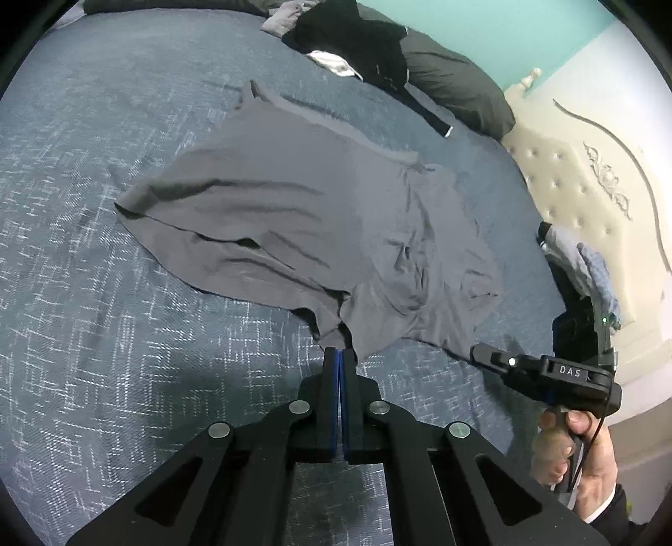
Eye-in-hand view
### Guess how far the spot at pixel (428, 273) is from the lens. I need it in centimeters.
22.8

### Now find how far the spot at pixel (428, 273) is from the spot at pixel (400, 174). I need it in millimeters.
135

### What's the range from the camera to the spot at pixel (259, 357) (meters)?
0.136

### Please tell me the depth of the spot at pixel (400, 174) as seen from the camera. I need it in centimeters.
28.6

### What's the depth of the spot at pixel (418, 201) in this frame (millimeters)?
276

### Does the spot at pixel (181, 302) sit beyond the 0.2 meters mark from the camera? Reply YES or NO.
NO

